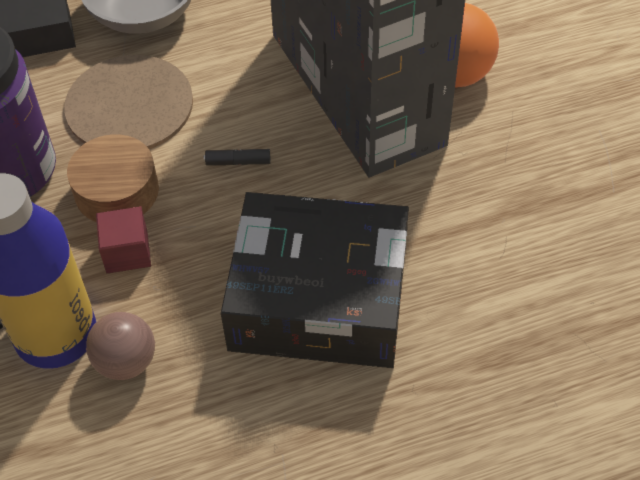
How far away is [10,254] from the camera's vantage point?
56.7 cm

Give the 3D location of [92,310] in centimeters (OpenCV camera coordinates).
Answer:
(-13.8, 4.3, 66.1)

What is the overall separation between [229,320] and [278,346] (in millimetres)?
37

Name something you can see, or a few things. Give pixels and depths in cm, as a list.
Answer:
- coaster (129, 100): 77.1 cm
- ball (120, 345): 61.8 cm

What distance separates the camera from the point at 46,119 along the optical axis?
0.767 m

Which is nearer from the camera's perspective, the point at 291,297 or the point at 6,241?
the point at 6,241

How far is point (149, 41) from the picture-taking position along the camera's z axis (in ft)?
2.658

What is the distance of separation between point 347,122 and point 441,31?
105 mm

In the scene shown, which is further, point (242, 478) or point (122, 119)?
point (122, 119)

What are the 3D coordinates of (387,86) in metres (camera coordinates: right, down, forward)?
(0.041, -0.094, 0.665)

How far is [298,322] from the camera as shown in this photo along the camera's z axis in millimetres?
618

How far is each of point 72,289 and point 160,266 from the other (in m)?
0.090

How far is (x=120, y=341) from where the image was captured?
2.030ft

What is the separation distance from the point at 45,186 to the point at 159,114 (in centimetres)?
9.4

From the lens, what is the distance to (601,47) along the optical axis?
0.798 metres

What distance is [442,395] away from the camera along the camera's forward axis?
2.092 feet

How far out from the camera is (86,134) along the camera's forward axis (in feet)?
2.472

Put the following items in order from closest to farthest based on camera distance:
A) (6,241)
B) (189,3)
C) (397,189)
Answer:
(6,241)
(397,189)
(189,3)
